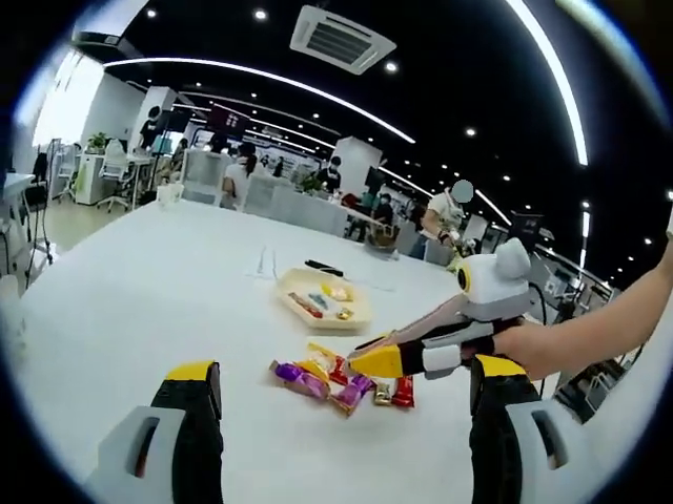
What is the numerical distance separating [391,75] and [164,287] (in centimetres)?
350.2

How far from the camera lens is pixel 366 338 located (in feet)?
1.351

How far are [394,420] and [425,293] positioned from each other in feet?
2.098

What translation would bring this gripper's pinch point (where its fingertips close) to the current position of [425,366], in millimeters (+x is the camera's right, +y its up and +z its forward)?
(80, -50, 55)

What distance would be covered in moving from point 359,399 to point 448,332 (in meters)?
0.152

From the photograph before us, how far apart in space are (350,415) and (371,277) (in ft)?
1.827

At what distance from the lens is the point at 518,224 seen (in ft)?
5.294

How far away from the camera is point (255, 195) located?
6.038ft

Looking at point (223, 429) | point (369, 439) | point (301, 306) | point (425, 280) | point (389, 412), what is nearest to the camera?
point (223, 429)

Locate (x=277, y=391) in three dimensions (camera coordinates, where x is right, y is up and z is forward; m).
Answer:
(-0.080, -0.163, 0.231)

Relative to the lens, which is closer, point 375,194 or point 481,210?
point 375,194

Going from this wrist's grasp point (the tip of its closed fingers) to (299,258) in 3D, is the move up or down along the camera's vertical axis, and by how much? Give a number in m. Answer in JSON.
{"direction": "up", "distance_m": 0.050}

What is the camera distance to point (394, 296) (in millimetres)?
672

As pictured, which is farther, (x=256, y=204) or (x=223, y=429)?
(x=256, y=204)

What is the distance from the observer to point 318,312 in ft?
1.361

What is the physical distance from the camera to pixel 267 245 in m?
0.696

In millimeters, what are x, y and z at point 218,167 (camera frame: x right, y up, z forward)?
(-1155, 854, 1724)

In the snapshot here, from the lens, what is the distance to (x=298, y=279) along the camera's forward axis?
1.695ft

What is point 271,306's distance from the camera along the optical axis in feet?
1.317

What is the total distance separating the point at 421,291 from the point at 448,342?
67.3 centimetres

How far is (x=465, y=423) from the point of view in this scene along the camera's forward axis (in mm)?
241

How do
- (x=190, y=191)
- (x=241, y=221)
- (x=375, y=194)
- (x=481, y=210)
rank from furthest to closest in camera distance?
(x=481, y=210) → (x=375, y=194) → (x=190, y=191) → (x=241, y=221)

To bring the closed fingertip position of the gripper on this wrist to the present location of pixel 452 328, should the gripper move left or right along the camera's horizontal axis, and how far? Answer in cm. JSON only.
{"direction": "right", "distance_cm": 11.0}

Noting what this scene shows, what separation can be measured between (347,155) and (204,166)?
4.153 metres

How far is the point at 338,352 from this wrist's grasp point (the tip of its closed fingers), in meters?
0.244

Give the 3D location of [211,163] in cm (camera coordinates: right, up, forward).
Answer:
(-121.2, 89.2, 168.3)

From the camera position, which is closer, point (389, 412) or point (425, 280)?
point (389, 412)
